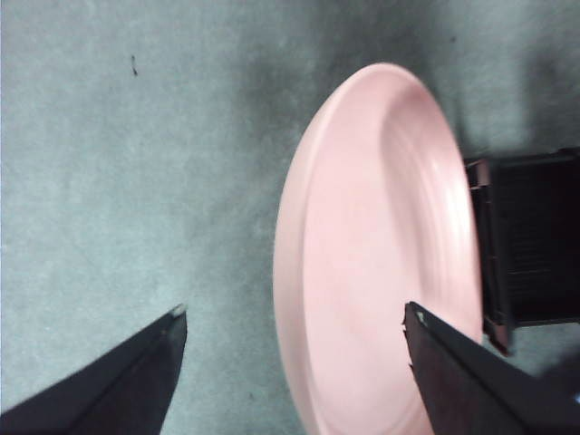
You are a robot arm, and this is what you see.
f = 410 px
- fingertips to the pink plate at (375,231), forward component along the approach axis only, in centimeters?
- 11.9 centimetres
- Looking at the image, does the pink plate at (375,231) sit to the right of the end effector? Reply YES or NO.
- YES
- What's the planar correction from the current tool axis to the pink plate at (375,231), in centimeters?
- right by 4.5 centimetres, then down by 2.1 centimetres
